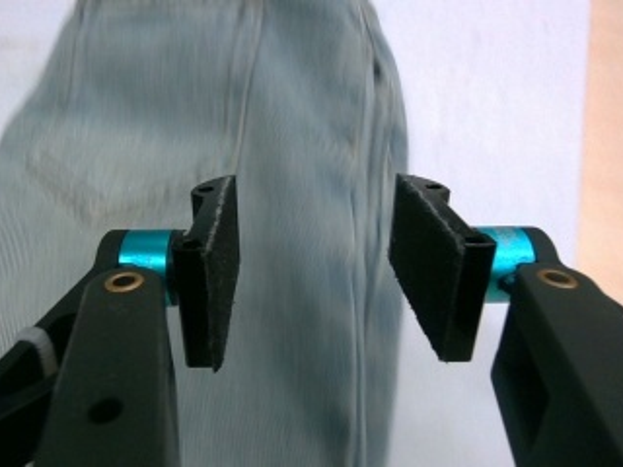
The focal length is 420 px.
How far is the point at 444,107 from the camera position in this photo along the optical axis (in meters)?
0.234

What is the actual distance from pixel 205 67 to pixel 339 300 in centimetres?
13.9

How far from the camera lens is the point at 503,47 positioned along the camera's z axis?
0.866 feet

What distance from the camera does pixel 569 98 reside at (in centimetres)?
23.8

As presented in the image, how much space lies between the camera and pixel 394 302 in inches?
6.56

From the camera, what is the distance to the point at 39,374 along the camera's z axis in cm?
6.4

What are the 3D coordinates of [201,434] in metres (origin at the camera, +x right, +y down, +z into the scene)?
(-0.037, 0.067, 0.138)

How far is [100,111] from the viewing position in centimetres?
20.8

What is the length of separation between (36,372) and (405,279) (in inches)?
3.19

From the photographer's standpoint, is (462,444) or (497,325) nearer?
(462,444)

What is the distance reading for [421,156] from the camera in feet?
0.701

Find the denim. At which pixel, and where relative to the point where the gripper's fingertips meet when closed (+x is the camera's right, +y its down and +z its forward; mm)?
(162, 115), offset (-75, -65, 92)

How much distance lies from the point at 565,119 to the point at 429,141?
7.4 cm

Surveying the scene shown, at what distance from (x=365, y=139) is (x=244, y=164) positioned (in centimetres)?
5.8

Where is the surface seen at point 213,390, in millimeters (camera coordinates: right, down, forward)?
(-34, 54, 144)

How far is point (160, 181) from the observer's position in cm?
19.1

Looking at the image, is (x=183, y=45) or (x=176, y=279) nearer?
(x=176, y=279)

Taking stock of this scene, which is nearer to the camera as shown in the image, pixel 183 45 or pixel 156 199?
pixel 156 199
